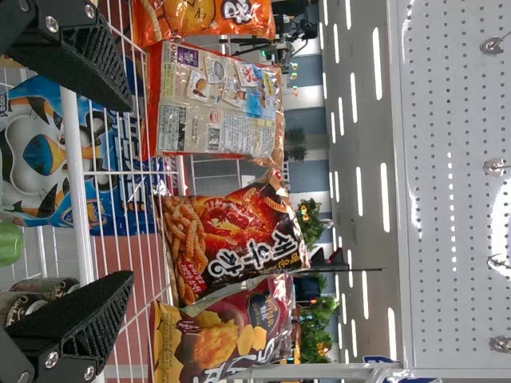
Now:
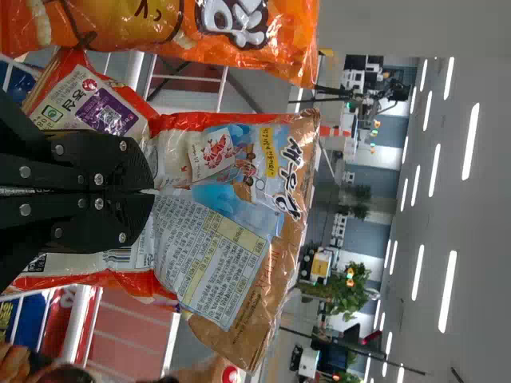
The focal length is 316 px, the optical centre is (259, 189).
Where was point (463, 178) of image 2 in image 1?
[378, 98]
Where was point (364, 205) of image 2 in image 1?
[300, 146]
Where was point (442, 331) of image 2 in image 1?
[388, 231]
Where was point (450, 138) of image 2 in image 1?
[361, 65]
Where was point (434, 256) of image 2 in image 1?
[369, 173]
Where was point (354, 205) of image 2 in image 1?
[292, 149]
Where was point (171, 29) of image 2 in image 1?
[210, 20]
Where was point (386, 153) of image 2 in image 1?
[308, 93]
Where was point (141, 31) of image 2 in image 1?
[197, 24]
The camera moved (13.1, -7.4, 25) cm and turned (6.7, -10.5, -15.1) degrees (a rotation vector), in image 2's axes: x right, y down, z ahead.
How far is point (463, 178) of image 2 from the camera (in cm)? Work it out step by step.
In image 1: (378, 98)
Lens distortion: small
Without the rotation = (378, 98) rotated by (-6.7, 10.5, 15.1) degrees = (463, 174)
Shift in y = 174 - 178 = -4 px, too small to triangulate
Depth ≈ 461.4 cm
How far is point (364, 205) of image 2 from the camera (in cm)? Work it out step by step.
In image 1: (300, 146)
Lens distortion: small
Without the rotation = (300, 146) rotated by (-6.7, 10.5, 15.1) degrees = (365, 202)
Shift in y = 202 - 205 = -3 px, too small to triangulate
Depth ≈ 814.3 cm
